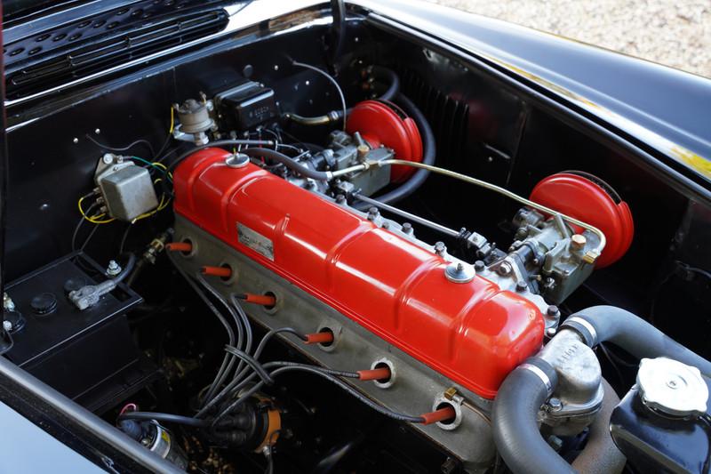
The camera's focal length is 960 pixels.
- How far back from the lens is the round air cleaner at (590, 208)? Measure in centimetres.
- Approx. 156.6 centimetres
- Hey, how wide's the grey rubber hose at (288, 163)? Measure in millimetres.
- Approx. 17 millimetres
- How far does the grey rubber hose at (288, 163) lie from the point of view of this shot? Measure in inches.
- Approx. 62.4 inches
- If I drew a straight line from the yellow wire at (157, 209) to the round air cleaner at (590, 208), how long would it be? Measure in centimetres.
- Approx. 71.8 centimetres
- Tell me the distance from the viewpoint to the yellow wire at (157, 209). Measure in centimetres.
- Approx. 162.5 centimetres
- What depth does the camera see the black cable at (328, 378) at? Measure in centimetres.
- Approx. 137.6 centimetres
